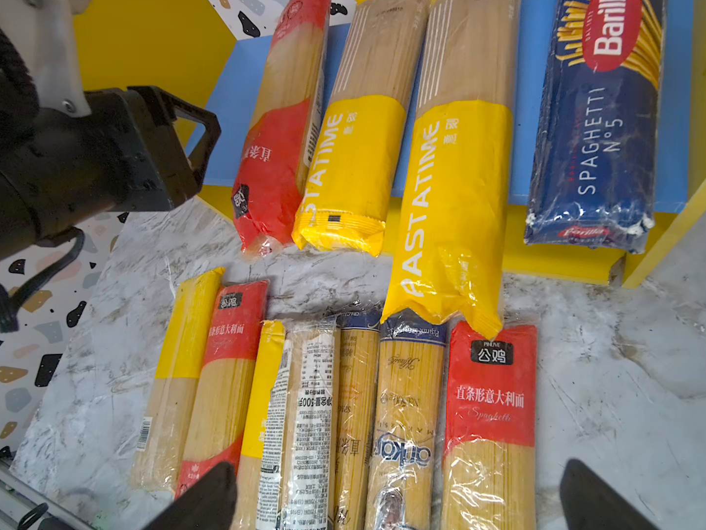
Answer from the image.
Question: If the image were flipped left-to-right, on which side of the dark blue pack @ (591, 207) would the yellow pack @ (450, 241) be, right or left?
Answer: right

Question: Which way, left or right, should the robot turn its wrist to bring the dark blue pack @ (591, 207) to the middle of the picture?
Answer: right

